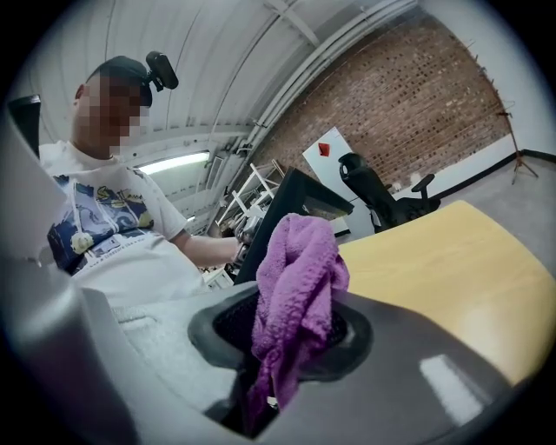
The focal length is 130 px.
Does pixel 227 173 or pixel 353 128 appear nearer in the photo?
pixel 353 128

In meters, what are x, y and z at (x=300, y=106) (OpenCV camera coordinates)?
(0.277, -1.825, 1.700)

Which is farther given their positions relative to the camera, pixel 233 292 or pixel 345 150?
pixel 345 150

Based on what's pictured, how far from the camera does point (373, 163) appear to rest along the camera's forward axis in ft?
5.060

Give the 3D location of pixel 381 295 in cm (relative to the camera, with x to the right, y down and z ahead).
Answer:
(24.5, 18.4, 25.7)

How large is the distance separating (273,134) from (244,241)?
8.319 feet

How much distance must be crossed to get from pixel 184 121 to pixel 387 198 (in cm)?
243.2

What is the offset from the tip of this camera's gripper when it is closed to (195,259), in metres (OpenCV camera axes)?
(-0.258, 0.062, 0.245)

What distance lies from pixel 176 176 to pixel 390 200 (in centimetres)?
326.8

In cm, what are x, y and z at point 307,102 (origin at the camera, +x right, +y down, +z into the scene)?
(38.9, -183.6, 160.8)

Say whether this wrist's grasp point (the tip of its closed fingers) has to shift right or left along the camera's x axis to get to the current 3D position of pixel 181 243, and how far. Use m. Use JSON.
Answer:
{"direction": "left", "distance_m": 0.302}

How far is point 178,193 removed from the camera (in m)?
2.678

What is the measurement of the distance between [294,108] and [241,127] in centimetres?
98.1

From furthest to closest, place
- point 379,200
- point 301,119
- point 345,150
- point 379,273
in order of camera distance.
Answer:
point 301,119, point 345,150, point 379,200, point 379,273

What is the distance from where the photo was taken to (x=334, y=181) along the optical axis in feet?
4.722

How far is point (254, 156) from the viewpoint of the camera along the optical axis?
264.6 centimetres

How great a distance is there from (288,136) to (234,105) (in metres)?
1.017

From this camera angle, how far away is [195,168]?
237.3cm

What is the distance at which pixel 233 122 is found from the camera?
1.894 metres

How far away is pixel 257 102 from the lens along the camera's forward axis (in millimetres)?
1743

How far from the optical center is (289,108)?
1798 millimetres

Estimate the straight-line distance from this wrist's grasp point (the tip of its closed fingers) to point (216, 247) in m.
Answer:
0.312

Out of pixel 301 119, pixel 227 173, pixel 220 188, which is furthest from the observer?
pixel 220 188

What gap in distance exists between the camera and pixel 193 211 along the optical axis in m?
4.038

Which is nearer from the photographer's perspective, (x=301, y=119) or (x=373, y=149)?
(x=373, y=149)

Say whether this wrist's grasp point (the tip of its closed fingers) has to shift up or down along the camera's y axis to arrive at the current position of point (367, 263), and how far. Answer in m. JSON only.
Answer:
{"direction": "down", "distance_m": 0.092}
